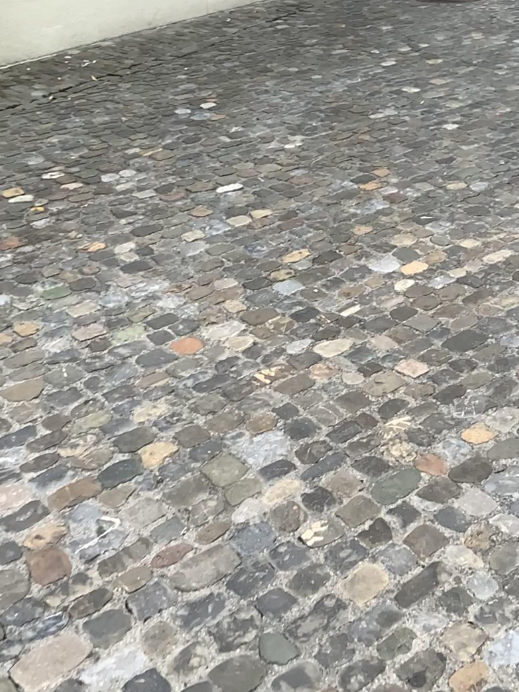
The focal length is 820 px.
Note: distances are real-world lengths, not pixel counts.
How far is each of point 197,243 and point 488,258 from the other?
3.80ft

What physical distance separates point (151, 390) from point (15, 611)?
0.84 meters

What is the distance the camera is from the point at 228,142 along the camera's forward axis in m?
4.45

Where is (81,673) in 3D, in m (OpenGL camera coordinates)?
(-0.36, -0.66, -1.65)

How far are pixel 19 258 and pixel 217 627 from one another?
79.0 inches

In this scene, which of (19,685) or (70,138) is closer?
(19,685)

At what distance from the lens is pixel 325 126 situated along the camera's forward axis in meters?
4.64

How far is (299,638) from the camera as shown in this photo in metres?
1.70

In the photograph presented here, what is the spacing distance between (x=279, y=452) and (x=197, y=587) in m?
0.50

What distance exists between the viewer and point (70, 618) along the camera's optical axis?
1.77 m

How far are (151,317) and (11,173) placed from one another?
5.58ft

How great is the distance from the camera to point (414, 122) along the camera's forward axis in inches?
184

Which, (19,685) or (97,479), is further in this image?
(97,479)

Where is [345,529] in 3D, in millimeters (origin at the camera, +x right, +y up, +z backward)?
(207, -444, -1964)

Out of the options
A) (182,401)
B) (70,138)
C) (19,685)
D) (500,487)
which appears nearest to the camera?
(19,685)

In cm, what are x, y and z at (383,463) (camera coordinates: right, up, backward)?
(33, -31, -216)

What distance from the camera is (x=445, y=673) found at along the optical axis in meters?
1.61

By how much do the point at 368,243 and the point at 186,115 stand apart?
2048 millimetres

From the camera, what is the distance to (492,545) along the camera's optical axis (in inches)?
74.8

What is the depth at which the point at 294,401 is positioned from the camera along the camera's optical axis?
2.40 metres

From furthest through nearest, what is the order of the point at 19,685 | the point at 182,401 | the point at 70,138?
the point at 70,138 > the point at 182,401 > the point at 19,685

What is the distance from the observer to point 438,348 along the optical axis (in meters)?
2.63

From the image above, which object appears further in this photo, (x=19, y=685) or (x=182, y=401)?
(x=182, y=401)
